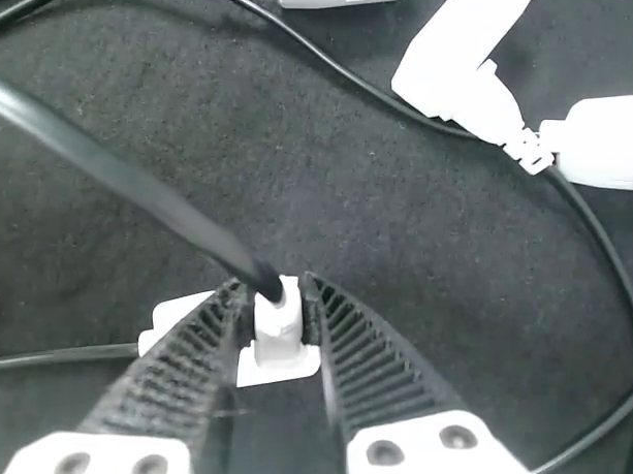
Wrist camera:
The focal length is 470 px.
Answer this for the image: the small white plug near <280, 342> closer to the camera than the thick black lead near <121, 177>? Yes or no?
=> No.
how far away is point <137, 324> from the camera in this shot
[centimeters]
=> About 16.0 cm.
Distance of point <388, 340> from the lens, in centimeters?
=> About 10.2 cm.
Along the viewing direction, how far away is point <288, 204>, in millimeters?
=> About 164 mm.
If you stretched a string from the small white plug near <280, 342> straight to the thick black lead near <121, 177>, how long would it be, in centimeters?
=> About 6.0 cm.
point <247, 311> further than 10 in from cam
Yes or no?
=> No.
